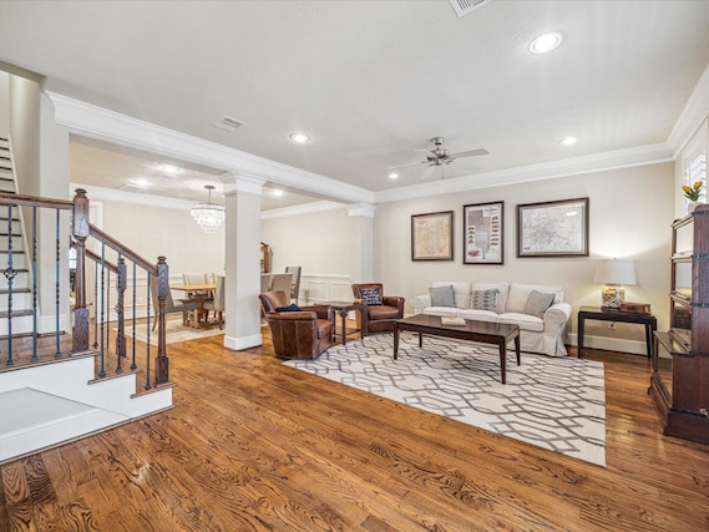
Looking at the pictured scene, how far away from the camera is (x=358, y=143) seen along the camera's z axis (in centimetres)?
413

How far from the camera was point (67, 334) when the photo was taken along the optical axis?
9.90ft

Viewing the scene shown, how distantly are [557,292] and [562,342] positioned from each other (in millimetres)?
728

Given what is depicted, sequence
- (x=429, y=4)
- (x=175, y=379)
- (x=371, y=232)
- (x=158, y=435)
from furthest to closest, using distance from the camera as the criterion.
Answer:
(x=371, y=232)
(x=175, y=379)
(x=158, y=435)
(x=429, y=4)

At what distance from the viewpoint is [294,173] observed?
5.25 meters

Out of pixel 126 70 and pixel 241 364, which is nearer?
pixel 126 70

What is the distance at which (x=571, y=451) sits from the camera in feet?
7.05

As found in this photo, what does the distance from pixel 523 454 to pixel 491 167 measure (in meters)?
4.17

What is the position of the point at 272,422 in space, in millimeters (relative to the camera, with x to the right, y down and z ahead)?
(-632, 1206, 2574)

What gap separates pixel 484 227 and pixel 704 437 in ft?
12.6

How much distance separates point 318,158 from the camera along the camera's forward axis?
186 inches

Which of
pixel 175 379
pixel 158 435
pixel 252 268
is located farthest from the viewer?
pixel 252 268

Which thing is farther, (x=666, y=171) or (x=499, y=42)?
(x=666, y=171)

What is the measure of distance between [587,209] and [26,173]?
22.3 ft

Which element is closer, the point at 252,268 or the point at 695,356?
the point at 695,356

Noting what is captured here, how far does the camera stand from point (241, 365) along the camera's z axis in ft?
13.1

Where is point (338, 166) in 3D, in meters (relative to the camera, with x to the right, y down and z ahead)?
(-0.25, -1.52, 5.08)

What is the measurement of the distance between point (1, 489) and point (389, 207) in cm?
613

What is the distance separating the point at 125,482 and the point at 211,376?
1698 millimetres

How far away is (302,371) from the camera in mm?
3762

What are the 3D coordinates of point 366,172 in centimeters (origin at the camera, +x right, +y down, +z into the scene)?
(20, -152, 543)

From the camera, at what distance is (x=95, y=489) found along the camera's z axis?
187cm

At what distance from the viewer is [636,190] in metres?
4.36
